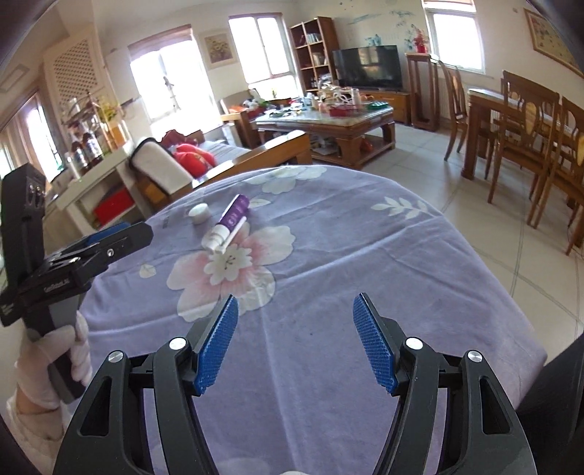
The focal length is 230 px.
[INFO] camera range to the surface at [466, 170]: 1.38 m
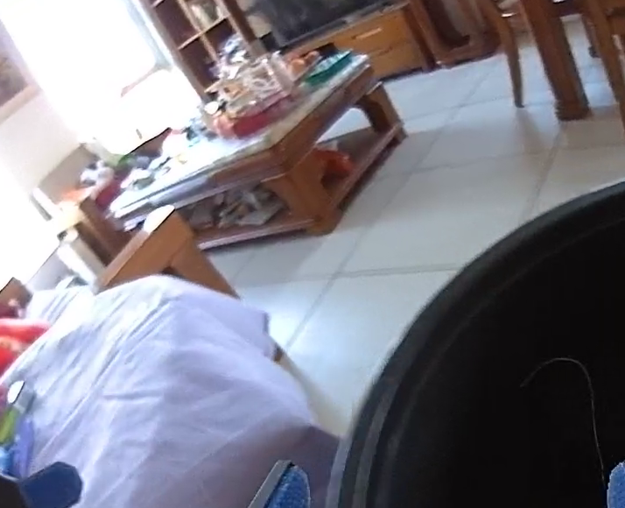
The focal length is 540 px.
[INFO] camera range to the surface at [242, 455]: 0.25 m
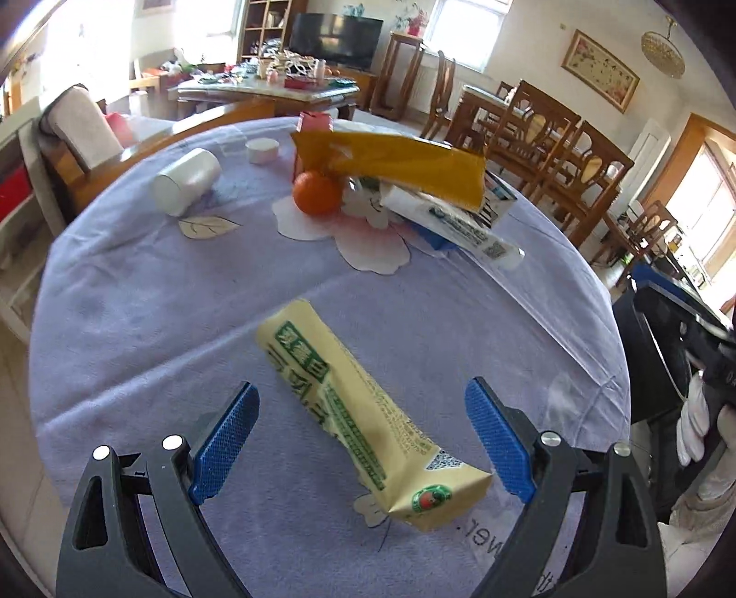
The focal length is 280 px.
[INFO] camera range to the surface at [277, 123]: 0.29 m
